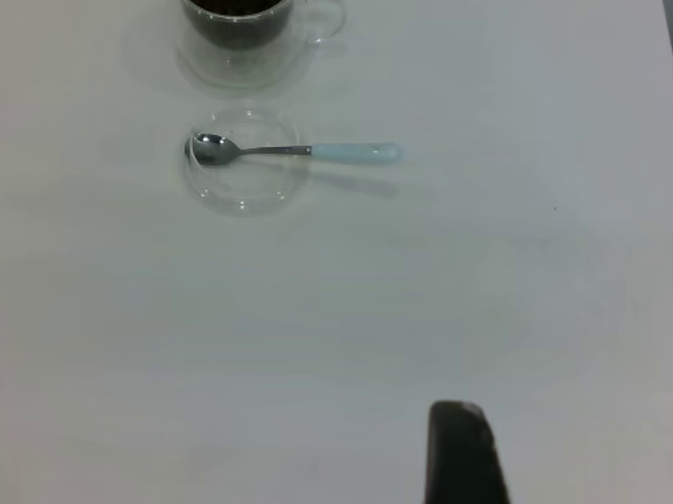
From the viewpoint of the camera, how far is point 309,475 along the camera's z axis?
0.457 metres

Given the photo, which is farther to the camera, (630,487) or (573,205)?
(573,205)

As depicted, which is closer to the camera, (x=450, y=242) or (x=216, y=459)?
(x=216, y=459)

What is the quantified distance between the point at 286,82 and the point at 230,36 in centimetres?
6.3

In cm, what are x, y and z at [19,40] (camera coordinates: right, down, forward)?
(-23.2, -15.5, 59.0)

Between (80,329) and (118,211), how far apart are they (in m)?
0.084

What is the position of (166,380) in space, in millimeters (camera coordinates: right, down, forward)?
(-100, 75, 477)

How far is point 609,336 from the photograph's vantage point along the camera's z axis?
1.682 feet

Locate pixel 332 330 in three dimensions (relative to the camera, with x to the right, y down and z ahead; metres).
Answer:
(-0.002, 0.049, 0.500)

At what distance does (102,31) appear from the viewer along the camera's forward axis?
600 mm

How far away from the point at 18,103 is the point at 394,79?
268 millimetres

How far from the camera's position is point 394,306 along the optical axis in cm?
51.1

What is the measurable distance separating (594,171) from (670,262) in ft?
0.262

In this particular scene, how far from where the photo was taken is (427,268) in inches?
20.72

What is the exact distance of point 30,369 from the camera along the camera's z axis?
1.554 ft

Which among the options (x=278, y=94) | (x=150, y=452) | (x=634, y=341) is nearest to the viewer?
(x=150, y=452)

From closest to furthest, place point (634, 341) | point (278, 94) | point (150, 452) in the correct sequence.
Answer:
point (150, 452) → point (634, 341) → point (278, 94)

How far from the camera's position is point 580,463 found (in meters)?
0.472

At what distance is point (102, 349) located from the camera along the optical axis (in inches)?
19.02

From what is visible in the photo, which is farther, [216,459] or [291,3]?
[291,3]

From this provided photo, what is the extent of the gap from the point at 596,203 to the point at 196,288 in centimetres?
27.4

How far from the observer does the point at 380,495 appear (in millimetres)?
455

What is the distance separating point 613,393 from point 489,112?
21.5cm
